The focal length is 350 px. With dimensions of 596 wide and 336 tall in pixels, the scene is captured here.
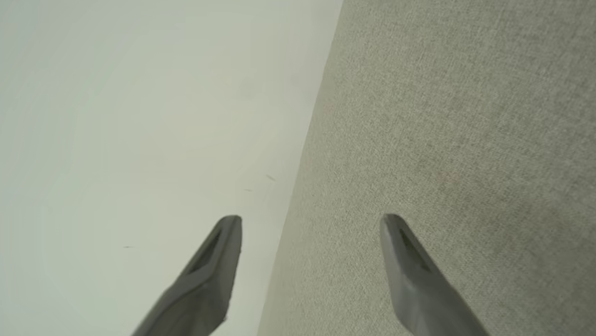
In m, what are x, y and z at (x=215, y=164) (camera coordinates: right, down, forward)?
(-0.141, -0.006, 0.613)

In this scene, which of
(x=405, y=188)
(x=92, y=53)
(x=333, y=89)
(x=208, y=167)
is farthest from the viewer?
(x=208, y=167)

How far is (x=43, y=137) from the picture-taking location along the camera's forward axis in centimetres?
55.7

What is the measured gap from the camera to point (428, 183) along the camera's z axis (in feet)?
0.553

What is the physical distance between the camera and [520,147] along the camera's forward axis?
0.408 feet

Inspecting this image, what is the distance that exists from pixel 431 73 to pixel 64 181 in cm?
61.5

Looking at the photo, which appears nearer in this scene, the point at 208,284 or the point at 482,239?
the point at 208,284

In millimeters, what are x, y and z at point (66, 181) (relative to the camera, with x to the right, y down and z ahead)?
(-378, 23, 592)

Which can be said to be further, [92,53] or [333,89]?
[92,53]

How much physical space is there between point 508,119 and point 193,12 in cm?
48.0

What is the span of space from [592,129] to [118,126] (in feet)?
1.949

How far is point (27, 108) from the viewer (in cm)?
53.6

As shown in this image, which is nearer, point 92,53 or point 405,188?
point 405,188

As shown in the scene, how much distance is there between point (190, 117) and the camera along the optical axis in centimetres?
57.2

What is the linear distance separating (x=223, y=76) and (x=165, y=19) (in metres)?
0.107

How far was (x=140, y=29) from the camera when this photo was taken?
1.668 feet

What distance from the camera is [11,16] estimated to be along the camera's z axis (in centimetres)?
48.4

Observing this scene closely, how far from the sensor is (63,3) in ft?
1.588

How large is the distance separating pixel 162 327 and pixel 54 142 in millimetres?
609

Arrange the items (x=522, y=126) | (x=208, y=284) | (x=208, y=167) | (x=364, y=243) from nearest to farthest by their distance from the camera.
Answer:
1. (x=208, y=284)
2. (x=522, y=126)
3. (x=364, y=243)
4. (x=208, y=167)

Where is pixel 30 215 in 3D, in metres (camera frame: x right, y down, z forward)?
(-0.454, 0.081, 0.609)

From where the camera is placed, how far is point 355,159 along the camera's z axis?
0.249 meters

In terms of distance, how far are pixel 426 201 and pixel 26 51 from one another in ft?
1.900
